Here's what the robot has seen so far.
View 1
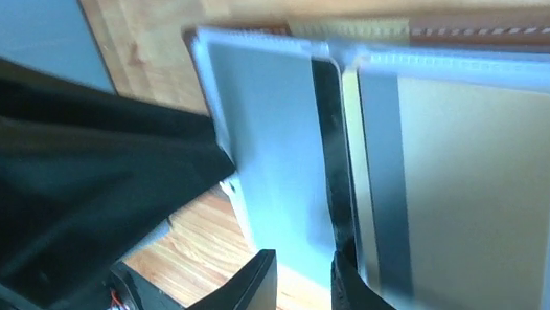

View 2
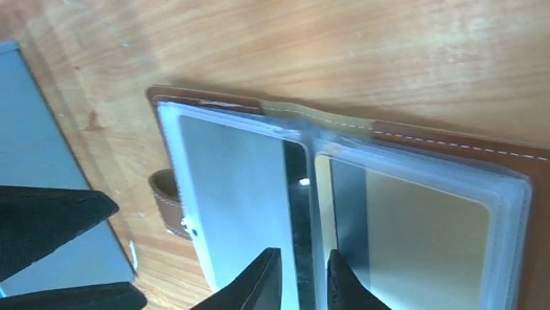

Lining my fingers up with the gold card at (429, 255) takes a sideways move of 4 centimetres right.
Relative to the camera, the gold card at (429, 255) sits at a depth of 12 centimetres.
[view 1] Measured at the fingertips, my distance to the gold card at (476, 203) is 7 centimetres.
